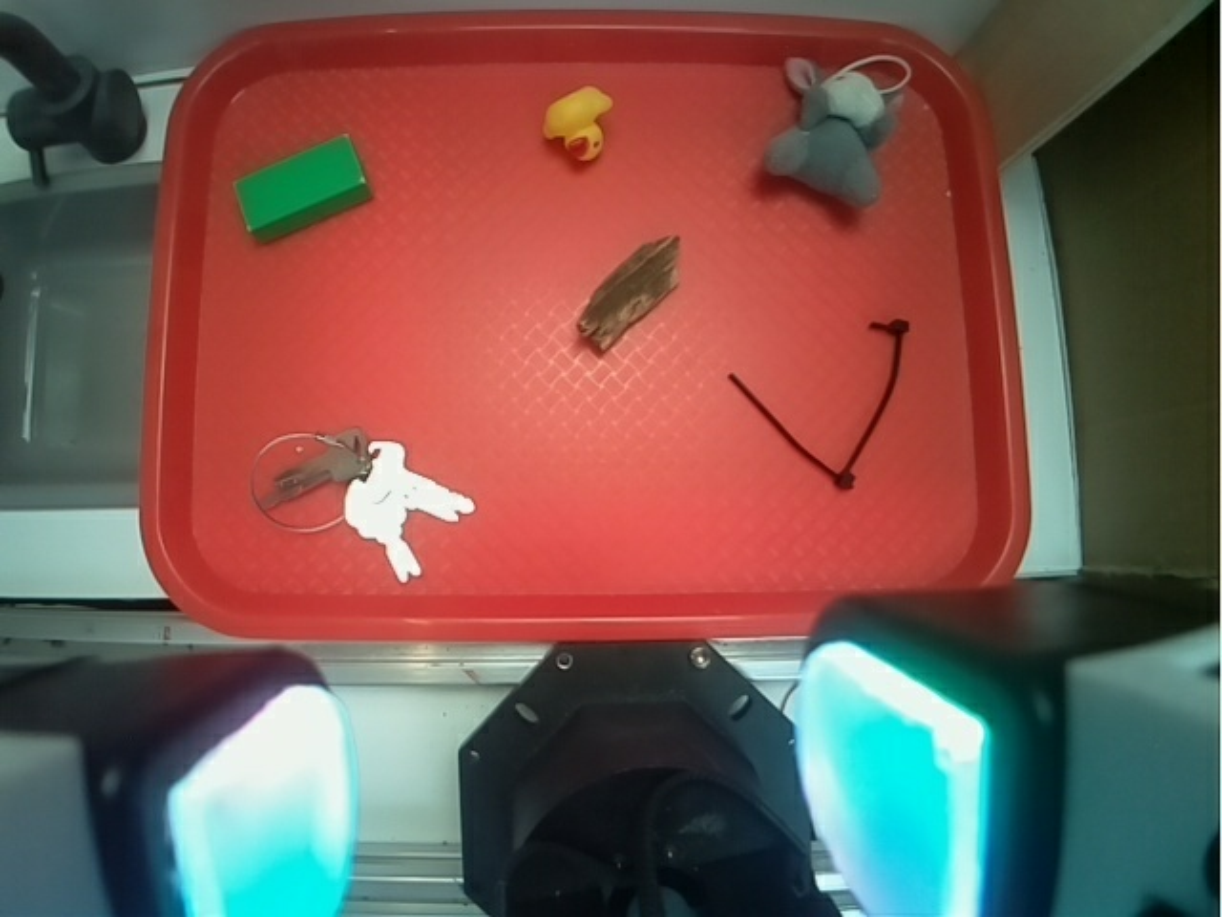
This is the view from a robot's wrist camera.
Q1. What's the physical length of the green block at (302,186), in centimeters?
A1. Somewhere around 6.1 cm.

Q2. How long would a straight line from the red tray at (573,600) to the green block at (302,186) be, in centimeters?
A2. They're about 23.2 cm apart.

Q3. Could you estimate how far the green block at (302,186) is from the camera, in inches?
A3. 11.4 in, roughly.

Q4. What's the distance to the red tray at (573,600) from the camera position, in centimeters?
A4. Around 28.6 cm.

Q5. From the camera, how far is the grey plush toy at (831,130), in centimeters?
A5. Maybe 27.1 cm.

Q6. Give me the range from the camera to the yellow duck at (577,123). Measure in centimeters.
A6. Its depth is about 29.0 cm.

